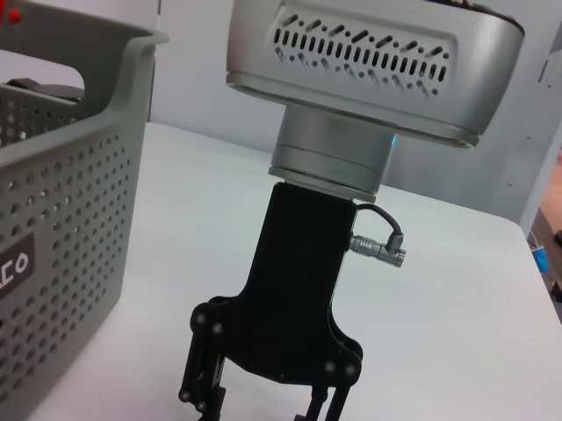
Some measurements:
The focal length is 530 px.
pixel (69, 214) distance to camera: 26 centimeters.
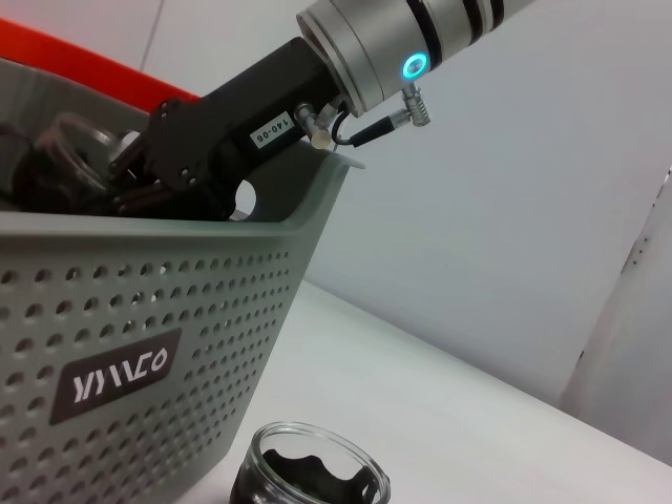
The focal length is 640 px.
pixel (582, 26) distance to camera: 77 centimeters.
